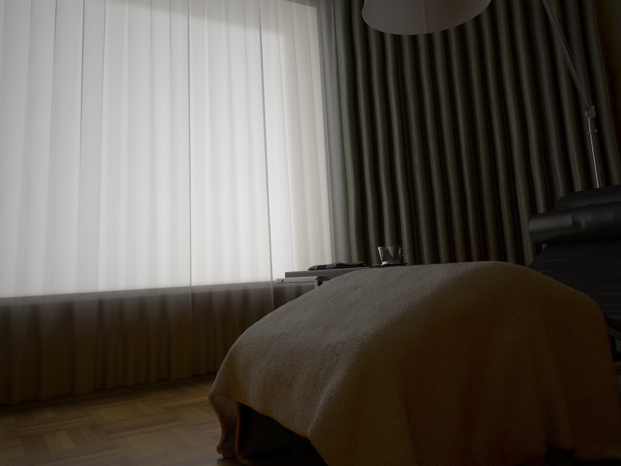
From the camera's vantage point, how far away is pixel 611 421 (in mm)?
1374

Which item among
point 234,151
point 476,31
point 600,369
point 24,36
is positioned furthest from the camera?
point 476,31

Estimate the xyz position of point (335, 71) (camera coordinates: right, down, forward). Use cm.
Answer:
(16, -103, 341)

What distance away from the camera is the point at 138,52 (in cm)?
277

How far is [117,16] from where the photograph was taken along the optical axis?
2.70 m

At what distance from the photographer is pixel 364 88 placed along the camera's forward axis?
3.26m

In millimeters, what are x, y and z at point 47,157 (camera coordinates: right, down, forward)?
(-1222, -349, 2507)

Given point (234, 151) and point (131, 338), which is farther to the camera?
point (234, 151)

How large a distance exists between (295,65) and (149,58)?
2.89ft

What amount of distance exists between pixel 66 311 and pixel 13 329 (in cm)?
22

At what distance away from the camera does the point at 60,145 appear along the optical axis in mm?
2526

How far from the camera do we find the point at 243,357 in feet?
4.84

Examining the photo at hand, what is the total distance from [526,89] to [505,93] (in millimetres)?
116

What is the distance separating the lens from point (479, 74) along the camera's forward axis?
314cm

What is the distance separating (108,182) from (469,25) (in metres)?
2.24

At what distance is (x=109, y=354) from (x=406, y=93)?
2.16 meters

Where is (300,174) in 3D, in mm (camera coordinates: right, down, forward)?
(-58, -345, 3182)

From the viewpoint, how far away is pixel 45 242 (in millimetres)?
2456

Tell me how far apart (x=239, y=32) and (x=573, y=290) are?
2.38 m

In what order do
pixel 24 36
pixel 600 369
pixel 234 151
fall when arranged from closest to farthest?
pixel 600 369 < pixel 24 36 < pixel 234 151

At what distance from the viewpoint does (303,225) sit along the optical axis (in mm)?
3159

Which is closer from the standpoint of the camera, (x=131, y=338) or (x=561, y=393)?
(x=561, y=393)
